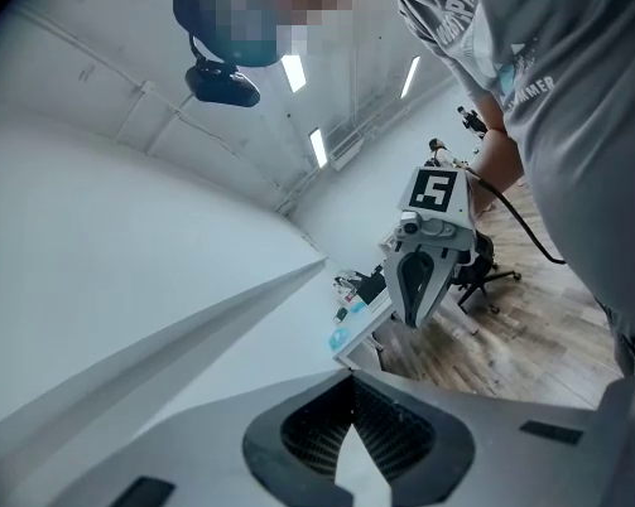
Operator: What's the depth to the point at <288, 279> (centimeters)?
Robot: The point at <288, 279> lies at roughly 192.0 cm from the camera.
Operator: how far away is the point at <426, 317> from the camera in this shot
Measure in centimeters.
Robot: Seen from the camera, the point at <426, 317> lies at a depth of 17.9 cm.
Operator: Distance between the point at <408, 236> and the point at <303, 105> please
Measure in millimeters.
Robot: The point at <408, 236> and the point at <303, 105> sit about 3230 mm from each other.
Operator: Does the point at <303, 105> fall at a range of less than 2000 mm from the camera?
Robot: no
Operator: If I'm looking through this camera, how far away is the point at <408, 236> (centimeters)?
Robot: The point at <408, 236> appears at a camera distance of 22.1 cm.
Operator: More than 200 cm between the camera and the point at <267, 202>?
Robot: yes
